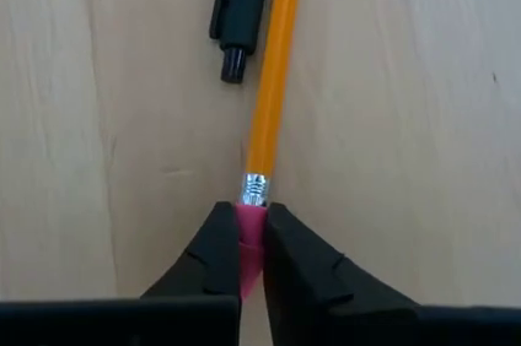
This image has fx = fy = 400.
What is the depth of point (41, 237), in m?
0.10
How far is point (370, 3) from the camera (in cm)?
10.1
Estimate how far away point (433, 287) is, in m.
0.10
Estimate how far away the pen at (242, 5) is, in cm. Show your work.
Actual size ≈ 1.2 cm
Edges: (215, 0), (261, 9)
Size in pixels = sqrt((261 - 215)^2 + (9 - 0)^2) = 47 px
Depth = focal length * actual size / size in pixels = 400 * 1.2 / 47 = 10.2 cm
